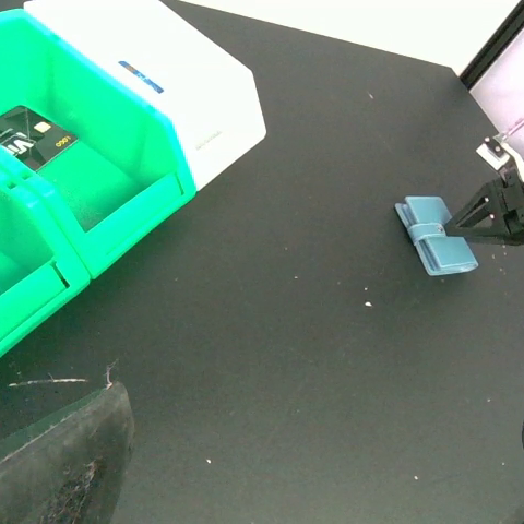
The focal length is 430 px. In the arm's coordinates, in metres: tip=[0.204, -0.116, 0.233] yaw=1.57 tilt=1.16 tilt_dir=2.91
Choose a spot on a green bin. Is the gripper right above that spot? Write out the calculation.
Green bin: at (122, 179)
Where the gripper would land: (158, 522)
Gap right in the image: about -0.093 m
Gap up in the image: about 0.252 m
Image right, in the arm's axes = (cos(yaw), sin(yaw)) = (cos(1.57), sin(1.57)) = (0.001, 1.000)
Image up, in the arm's axes = (-sin(yaw), cos(yaw)) = (-1.000, 0.001)
Move = gap right * image right + gap up * image up = -0.093 * (0.001, 1.000) + 0.252 * (-1.000, 0.001) = (-0.252, -0.093) m
Target = tip + move = (0.204, -0.116) + (-0.252, -0.093) = (-0.048, -0.209) m
Length of the move = sqrt((-0.252)^2 + (-0.093)^2) = 0.269 m
Lined up (within 0.02 m)? 0.269 >= 0.02, so no
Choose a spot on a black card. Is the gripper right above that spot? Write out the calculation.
Black card: at (27, 135)
Where the gripper would land: (158, 522)
Gap right in the image: about -0.171 m
Gap up in the image: about 0.263 m
Image right, in the arm's axes = (cos(yaw), sin(yaw)) = (cos(1.57), sin(1.57)) = (0.001, 1.000)
Image up, in the arm's axes = (-sin(yaw), cos(yaw)) = (-1.000, 0.001)
Move = gap right * image right + gap up * image up = -0.171 * (0.001, 1.000) + 0.263 * (-1.000, 0.001) = (-0.263, -0.171) m
Target = tip + move = (0.204, -0.116) + (-0.263, -0.171) = (-0.059, -0.287) m
Length of the move = sqrt((-0.263)^2 + (-0.171)^2) = 0.314 m
Lined up (within 0.02 m)? 0.314 >= 0.02, so no
